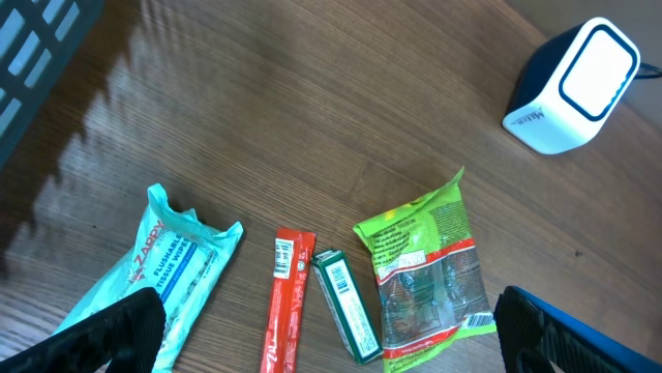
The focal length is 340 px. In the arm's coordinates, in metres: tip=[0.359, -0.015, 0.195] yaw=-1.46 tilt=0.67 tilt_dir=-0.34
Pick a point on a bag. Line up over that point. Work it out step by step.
Bag: at (176, 260)
Where the gripper would land: (250, 255)
Gap right in the image ≈ -0.056 m
Gap up in the image ≈ -0.001 m
Image right, in the arm's axes = (cos(yaw), sin(yaw)) = (cos(-1.46), sin(-1.46)) = (0.111, -0.994)
Image up, in the arm's axes = (-sin(yaw), cos(yaw)) = (0.994, 0.111)
Move = gap right × image right + gap up × image up = -0.056 × (0.111, -0.994) + (-0.001) × (0.994, 0.111) = (-0.007, 0.056) m
Goal = tip + move = (0.359, -0.015) + (-0.007, 0.056) = (0.352, 0.041) m
Length of the move = √((-0.007)² + 0.056²) = 0.056 m
Lined up before moving (within 0.02 m)? 0.056 ≥ 0.02, so no
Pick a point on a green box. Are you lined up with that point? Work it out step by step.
Green box: at (334, 276)
Where the gripper would land: (250, 255)
Gap right in the image ≈ 0.065 m
Gap up in the image ≈ -0.014 m
Image right, in the arm's axes = (cos(yaw), sin(yaw)) = (cos(-1.46), sin(-1.46)) = (0.111, -0.994)
Image up, in the arm's axes = (-sin(yaw), cos(yaw)) = (0.994, 0.111)
Move = gap right × image right + gap up × image up = 0.065 × (0.111, -0.994) + (-0.014) × (0.994, 0.111) = (-0.007, -0.066) m
Goal = tip + move = (0.359, -0.015) + (-0.007, -0.066) = (0.352, -0.081) m
Length of the move = √((-0.007)² + (-0.066)²) = 0.066 m
Lined up (within 0.02 m)? 0.066 ≥ 0.02, so no
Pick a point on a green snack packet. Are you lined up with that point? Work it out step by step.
Green snack packet: at (417, 238)
Where the gripper would land: (250, 255)
Gap right in the image ≈ 0.142 m
Gap up in the image ≈ 0.016 m
Image right, in the arm's axes = (cos(yaw), sin(yaw)) = (cos(-1.46), sin(-1.46)) = (0.111, -0.994)
Image up, in the arm's axes = (-sin(yaw), cos(yaw)) = (0.994, 0.111)
Move = gap right × image right + gap up × image up = 0.142 × (0.111, -0.994) + 0.016 × (0.994, 0.111) = (0.032, -0.139) m
Goal = tip + move = (0.359, -0.015) + (0.032, -0.139) = (0.391, -0.154) m
Length of the move = √(0.032² + (-0.139)²) = 0.143 m
Lined up (within 0.02 m)? 0.143 ≥ 0.02, so no
